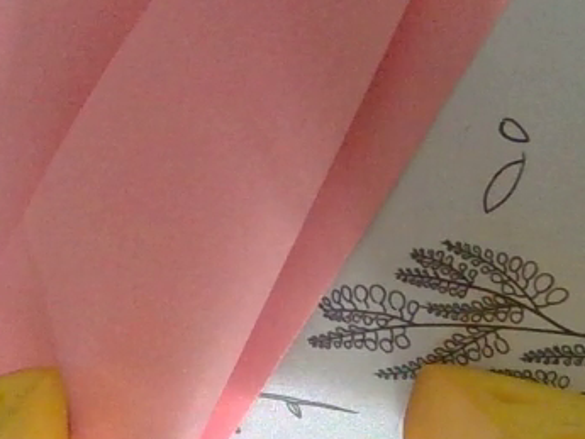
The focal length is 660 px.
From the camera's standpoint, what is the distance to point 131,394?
97 millimetres

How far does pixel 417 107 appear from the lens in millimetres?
82

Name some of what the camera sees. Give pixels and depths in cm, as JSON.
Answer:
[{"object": "salmon-pink paper", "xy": [204, 165], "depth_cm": 8.4}]

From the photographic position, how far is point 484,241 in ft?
0.285

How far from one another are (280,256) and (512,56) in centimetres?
3.8

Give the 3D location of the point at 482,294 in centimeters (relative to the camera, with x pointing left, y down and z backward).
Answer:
(-2.4, 0.9, -8.9)

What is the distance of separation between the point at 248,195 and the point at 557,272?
1.56 inches

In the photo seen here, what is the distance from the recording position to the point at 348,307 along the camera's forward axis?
0.310 ft

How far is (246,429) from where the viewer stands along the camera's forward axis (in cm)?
10.5

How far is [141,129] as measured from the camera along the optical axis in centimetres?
8.4

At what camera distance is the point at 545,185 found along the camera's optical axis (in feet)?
0.272

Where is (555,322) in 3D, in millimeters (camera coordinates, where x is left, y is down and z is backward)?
(-33, 13, -88)

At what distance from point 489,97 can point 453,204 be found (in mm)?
14

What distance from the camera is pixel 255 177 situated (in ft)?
0.276

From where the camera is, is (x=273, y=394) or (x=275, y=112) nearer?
(x=275, y=112)

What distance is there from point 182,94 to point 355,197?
0.085 feet

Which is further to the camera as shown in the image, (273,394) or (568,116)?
(273,394)
